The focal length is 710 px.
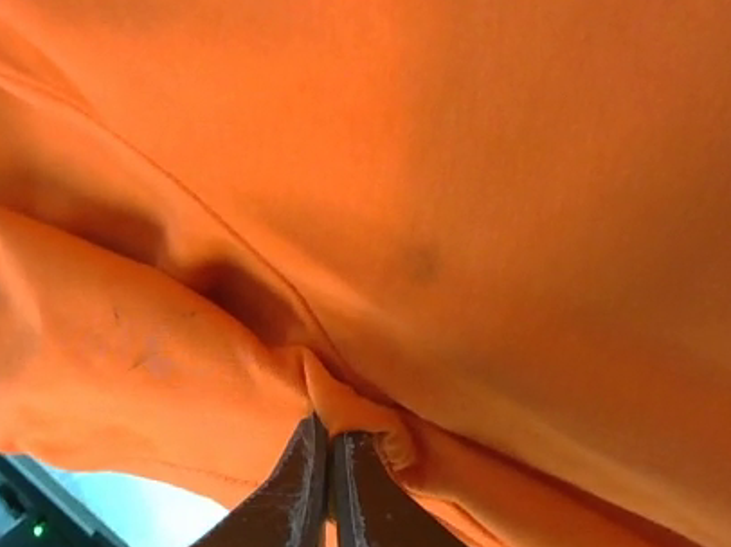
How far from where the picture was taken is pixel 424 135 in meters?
0.119

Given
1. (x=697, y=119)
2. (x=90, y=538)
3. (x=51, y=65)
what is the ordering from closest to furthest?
(x=697, y=119), (x=51, y=65), (x=90, y=538)

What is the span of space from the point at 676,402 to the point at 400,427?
5.5 centimetres

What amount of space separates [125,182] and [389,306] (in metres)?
0.083

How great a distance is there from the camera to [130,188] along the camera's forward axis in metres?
0.177

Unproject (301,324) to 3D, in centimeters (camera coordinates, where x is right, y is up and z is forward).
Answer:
(-1.4, -1.1, 15.5)

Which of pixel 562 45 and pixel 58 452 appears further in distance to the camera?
pixel 58 452

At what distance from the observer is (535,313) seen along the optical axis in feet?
0.388

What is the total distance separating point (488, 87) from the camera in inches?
4.25

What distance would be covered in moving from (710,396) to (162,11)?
0.389 ft

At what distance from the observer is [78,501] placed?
0.463 meters

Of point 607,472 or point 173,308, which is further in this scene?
point 173,308

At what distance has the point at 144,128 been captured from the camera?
0.157 meters

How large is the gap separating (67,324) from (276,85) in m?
0.091

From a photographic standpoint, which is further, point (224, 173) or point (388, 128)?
point (224, 173)

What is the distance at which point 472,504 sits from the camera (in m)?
0.140

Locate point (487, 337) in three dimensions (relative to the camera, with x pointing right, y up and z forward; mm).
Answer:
(21, -11, 125)

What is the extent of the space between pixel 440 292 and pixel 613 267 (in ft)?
0.104

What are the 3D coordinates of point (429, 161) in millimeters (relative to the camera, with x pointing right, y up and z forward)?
(11, 19, 121)

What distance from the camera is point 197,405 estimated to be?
0.549ft

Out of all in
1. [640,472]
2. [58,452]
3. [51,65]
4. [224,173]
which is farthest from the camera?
[58,452]

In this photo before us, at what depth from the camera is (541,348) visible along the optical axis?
0.393 feet

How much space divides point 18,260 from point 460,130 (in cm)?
13.7
